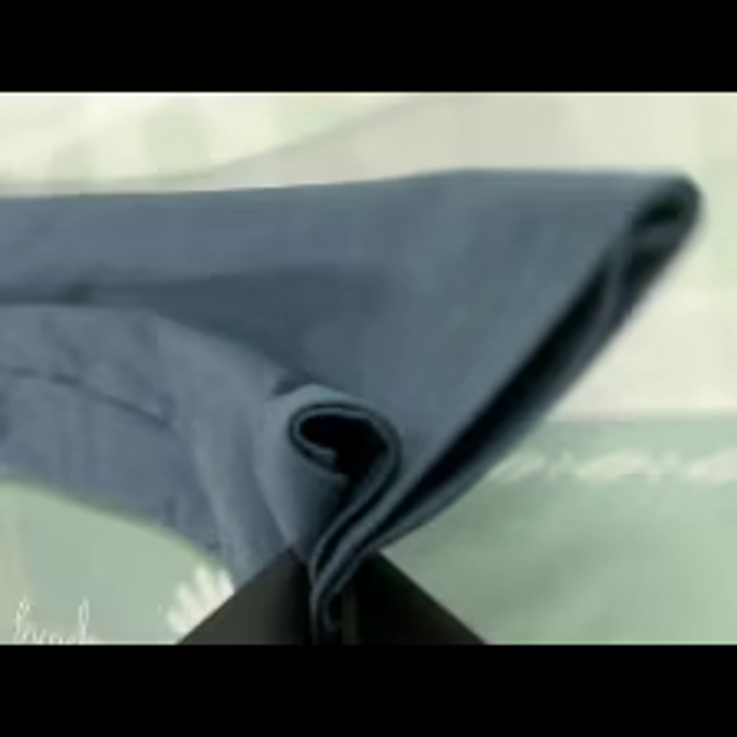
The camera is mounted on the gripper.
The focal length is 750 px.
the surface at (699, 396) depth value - 251 mm
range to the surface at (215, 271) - 329 mm
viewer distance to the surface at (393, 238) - 306 mm
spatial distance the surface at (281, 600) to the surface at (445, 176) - 198 mm
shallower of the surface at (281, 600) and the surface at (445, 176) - The surface at (281, 600)
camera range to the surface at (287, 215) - 323 mm
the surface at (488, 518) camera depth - 305 mm
